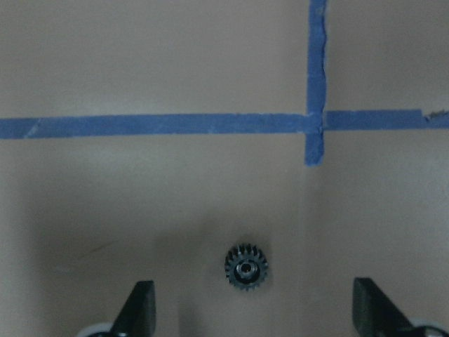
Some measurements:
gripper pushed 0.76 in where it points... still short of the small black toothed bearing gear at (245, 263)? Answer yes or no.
no
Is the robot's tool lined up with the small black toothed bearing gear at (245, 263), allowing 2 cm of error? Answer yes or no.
yes
